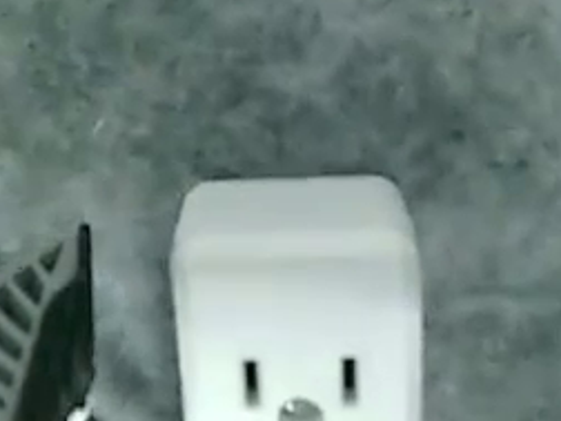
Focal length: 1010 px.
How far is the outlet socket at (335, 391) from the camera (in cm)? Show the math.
Actual span ≈ 2.8 cm
Edges: (181, 397), (421, 389)
Span in pixels = sqrt((421 - 181)^2 + (397 - 389)^2) = 240 px
Distance = focal length * actual span / span in pixels = 1010 * 2.8 / 240 = 11.8 cm
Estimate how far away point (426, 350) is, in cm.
13.8
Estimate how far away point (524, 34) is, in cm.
12.3
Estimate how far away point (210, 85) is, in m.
0.127
